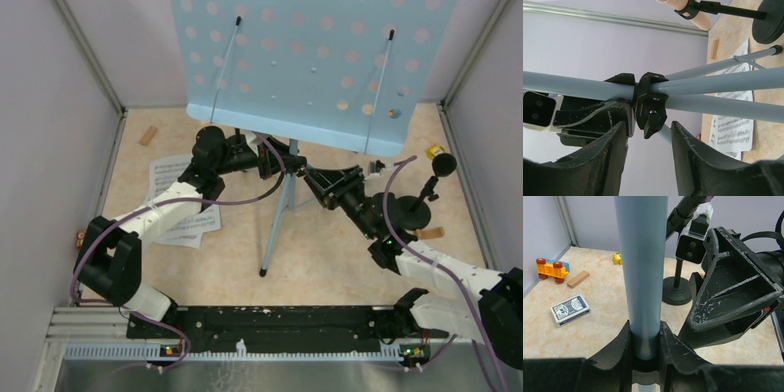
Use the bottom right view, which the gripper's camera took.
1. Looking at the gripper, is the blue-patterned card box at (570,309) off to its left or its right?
Left for the blue-patterned card box at (570,309).
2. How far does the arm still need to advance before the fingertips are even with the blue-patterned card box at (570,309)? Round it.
Looks like 23 cm.
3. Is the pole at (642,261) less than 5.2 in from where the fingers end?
Yes
